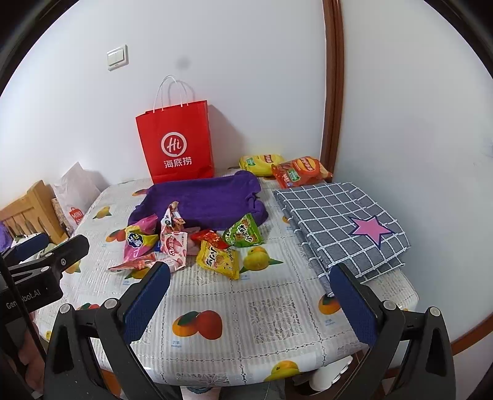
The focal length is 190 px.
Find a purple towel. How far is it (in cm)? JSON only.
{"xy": [211, 203], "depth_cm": 52.7}
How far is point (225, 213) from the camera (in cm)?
48.9
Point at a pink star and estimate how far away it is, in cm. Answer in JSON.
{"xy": [372, 228], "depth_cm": 37.7}
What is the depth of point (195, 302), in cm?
28.7
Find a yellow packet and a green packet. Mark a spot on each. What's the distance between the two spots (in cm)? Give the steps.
Yellow packet: at (223, 261), depth: about 32.6 cm
Green packet: at (243, 234), depth: about 37.9 cm
Gap in the image plane: about 5.6 cm
Depth gap = 37.9 - 32.6 = 5.3 cm
Straight-line distance = sqrt(gap in the image plane^2 + depth gap^2) = sqrt(5.6^2 + 5.3^2) = 7.7 cm
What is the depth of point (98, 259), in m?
0.35
